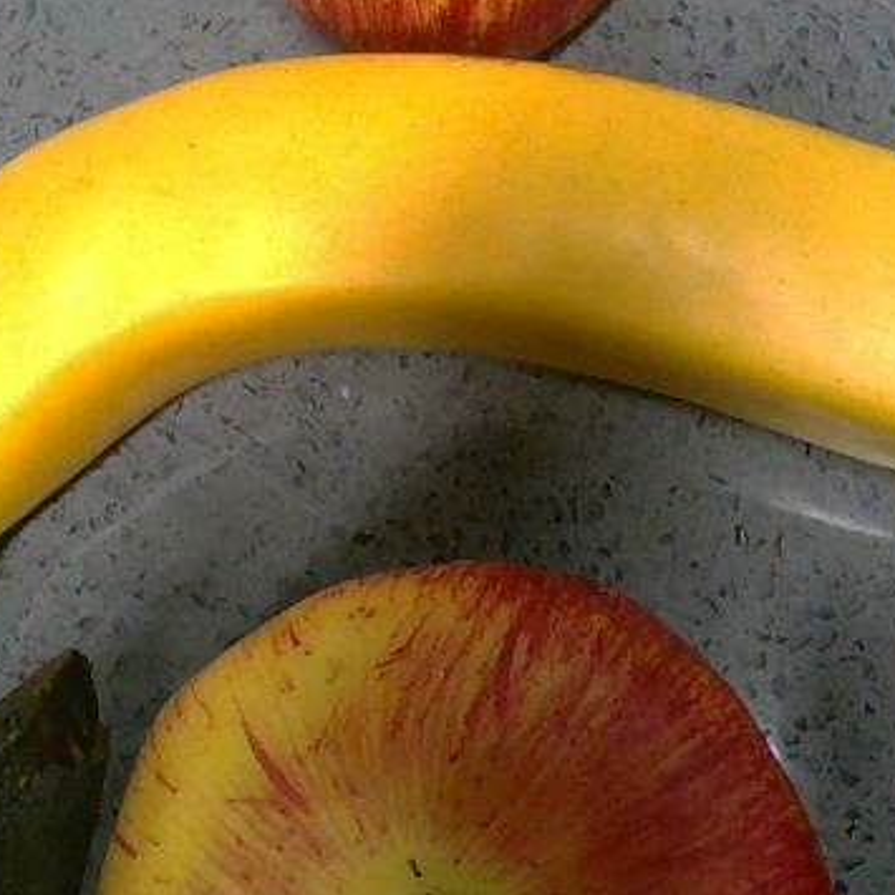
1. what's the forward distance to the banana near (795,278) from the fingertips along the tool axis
Close to 3.5 centimetres.
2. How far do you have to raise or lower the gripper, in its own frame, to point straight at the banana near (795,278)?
The TCP, moving up or down in the end effector's frame to center on the banana near (795,278), needs to go 2.8 centimetres up.
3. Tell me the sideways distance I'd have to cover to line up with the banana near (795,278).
Roughly 3.7 centimetres to the right for the banana near (795,278).
